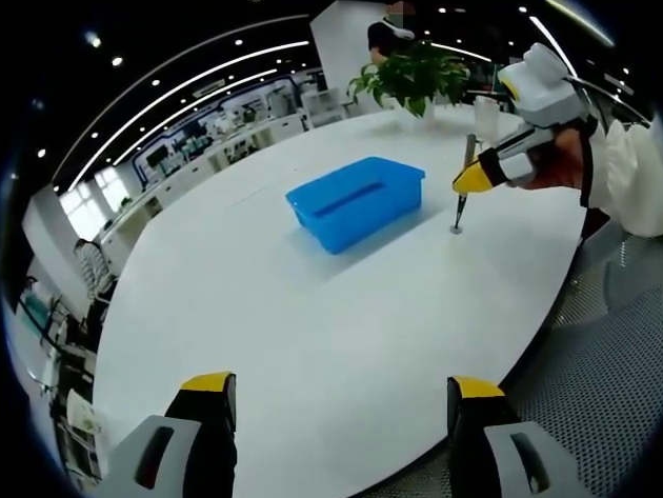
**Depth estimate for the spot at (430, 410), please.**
roughly 11.9 cm

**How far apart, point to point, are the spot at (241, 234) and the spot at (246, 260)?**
roughly 8.8 cm

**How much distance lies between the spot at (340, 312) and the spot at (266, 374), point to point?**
roughly 9.4 cm

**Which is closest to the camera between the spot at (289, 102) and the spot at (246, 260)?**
the spot at (246, 260)

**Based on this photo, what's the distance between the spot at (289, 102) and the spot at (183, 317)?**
roughly 329.6 cm

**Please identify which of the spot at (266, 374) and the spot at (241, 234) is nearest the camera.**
the spot at (266, 374)

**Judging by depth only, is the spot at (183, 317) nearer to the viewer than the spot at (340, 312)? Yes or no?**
no

